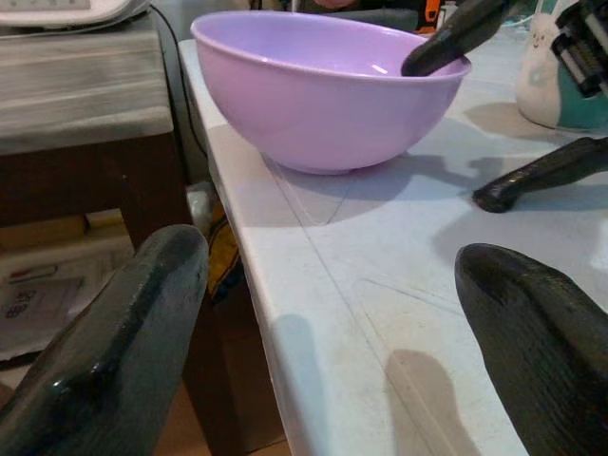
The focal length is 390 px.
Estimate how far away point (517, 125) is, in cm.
27.6
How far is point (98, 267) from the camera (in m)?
0.819
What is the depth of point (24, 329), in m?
0.692
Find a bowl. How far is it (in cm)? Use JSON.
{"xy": [323, 85], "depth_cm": 15.3}
